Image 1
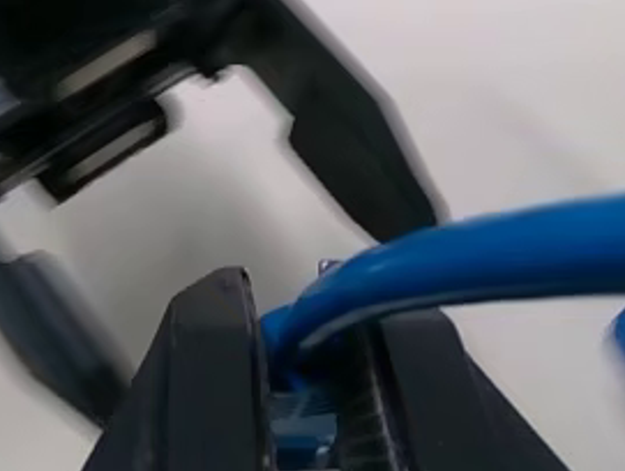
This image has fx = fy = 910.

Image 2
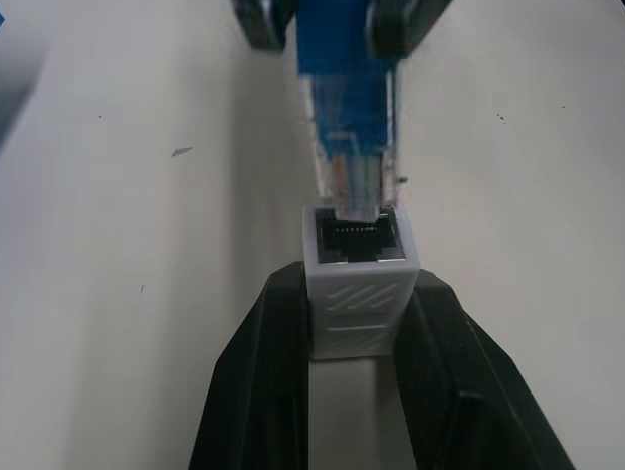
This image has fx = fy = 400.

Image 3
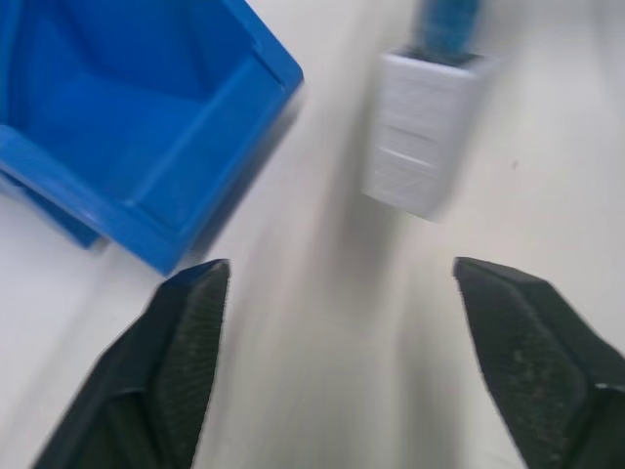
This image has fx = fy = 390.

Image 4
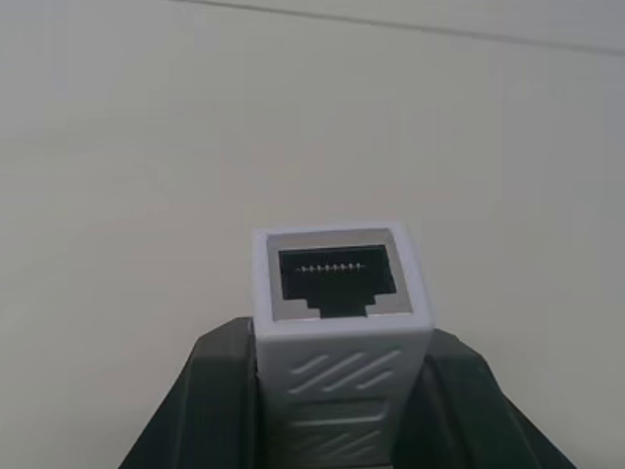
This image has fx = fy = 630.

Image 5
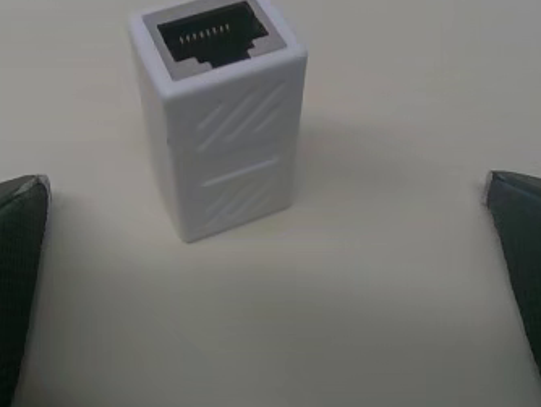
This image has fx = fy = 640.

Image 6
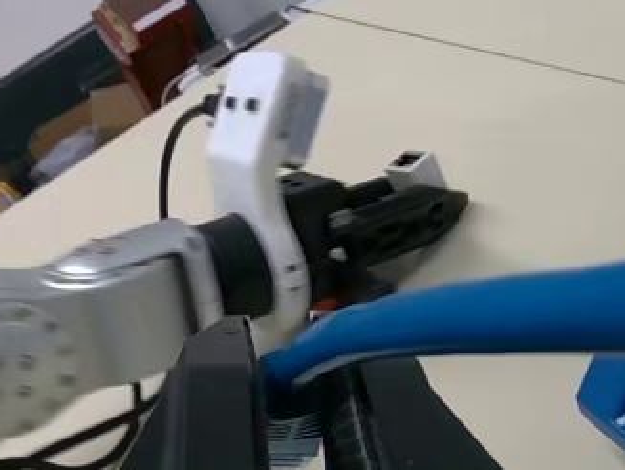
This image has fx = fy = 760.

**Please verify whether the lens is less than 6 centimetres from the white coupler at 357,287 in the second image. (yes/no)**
no

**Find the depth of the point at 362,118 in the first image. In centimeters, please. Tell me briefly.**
The point at 362,118 in the first image sits about 17.3 centimetres away.

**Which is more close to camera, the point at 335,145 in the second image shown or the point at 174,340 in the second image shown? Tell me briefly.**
Closer: the point at 335,145 in the second image shown

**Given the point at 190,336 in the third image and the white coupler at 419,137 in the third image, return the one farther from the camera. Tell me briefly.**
Probably the white coupler at 419,137 in the third image.

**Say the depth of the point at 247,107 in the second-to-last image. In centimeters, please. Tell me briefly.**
It's about 8.7 centimetres away.

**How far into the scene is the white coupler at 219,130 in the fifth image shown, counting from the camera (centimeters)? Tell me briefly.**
It's roughly 8.8 centimetres from the lens.

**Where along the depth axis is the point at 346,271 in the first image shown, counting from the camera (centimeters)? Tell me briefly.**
Its depth is about 7.2 centimetres.

